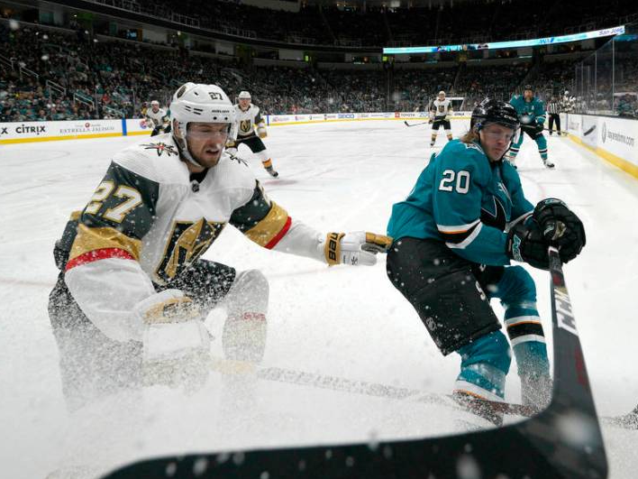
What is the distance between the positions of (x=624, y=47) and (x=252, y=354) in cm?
924

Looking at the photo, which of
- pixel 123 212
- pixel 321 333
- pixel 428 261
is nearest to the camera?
pixel 123 212

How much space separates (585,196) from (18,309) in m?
5.89

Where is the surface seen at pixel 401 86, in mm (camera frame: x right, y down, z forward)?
(6088, -11358, 40306)

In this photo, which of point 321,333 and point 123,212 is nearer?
point 123,212

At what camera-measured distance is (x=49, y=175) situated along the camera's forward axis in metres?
8.16

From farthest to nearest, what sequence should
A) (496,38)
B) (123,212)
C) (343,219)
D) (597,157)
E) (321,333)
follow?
(496,38)
(597,157)
(343,219)
(321,333)
(123,212)

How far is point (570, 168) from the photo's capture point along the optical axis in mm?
9027

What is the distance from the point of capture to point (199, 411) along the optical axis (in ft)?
5.49

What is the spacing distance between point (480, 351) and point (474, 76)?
4143 centimetres

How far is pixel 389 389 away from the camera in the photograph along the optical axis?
6.09ft

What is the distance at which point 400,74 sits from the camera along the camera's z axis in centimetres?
4133

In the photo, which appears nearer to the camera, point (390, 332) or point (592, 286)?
point (390, 332)

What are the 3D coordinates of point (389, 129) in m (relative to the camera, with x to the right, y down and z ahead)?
(2.97, -4.64, 22.94)

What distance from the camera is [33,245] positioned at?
408cm

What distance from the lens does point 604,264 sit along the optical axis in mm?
3603

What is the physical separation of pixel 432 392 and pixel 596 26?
3847cm

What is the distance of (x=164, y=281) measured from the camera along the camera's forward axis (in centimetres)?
187

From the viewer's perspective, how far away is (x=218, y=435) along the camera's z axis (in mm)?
1555

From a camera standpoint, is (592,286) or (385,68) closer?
(592,286)

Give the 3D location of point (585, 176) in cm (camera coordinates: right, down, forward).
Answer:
(386, -92, 799)

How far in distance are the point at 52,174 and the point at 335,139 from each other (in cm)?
1002

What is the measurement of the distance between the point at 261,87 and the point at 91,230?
3376cm
